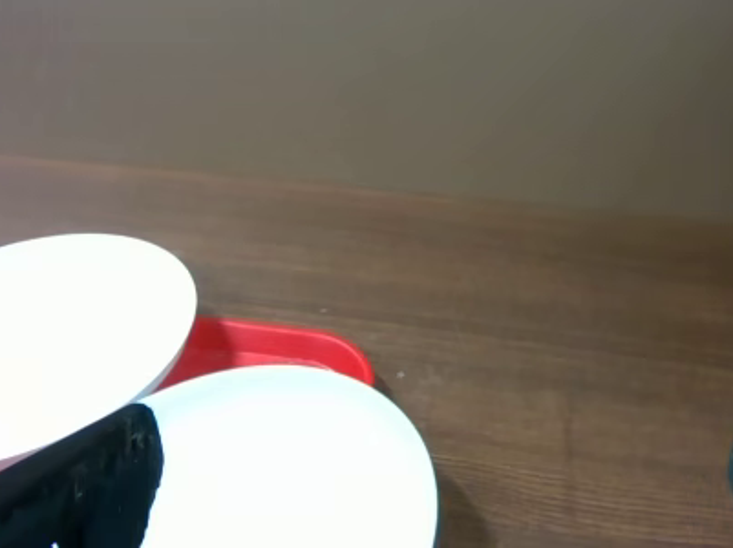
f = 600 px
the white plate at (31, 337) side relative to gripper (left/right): left
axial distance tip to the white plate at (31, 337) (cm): 23.1
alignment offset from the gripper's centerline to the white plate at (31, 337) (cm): 26.2 to the left, 15.1 down
